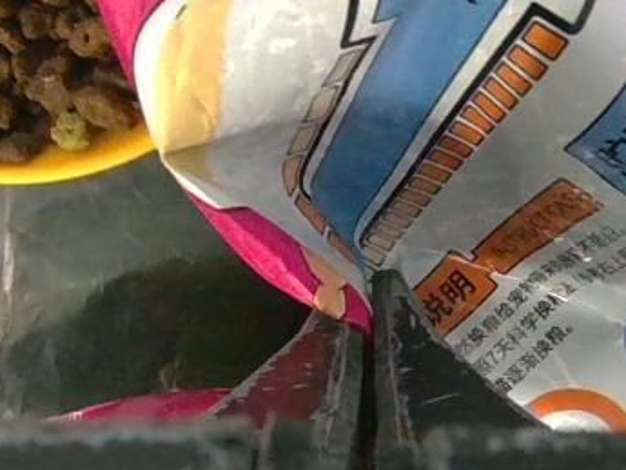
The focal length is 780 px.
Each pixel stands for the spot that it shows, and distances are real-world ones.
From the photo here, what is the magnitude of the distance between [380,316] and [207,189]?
31 millimetres

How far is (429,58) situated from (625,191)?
40 millimetres

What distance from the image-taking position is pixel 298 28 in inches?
4.20

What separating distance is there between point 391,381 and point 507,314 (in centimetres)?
5.2

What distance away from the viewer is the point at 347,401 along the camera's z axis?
8.7cm

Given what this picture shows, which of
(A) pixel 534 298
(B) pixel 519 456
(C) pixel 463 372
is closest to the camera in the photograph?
(B) pixel 519 456

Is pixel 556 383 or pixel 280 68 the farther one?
pixel 556 383

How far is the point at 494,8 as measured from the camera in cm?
10.8

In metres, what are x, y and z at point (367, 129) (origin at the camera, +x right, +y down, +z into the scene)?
(0.008, -0.015, 0.113)

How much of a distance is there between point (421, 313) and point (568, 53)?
0.044 m

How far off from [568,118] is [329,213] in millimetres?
39

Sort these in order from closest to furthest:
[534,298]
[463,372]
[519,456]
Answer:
[519,456] → [463,372] → [534,298]

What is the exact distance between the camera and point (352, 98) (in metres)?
0.111

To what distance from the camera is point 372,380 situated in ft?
0.314

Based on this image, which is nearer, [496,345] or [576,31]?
[576,31]

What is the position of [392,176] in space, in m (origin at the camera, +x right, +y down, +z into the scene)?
(0.012, -0.009, 0.117)

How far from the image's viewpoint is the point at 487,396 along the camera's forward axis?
0.283 feet

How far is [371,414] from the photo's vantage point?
0.300 ft

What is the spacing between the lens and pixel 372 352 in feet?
0.339

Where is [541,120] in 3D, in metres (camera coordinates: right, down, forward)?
(0.034, -0.017, 0.114)

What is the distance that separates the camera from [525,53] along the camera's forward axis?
110mm

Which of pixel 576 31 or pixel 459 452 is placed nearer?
pixel 459 452
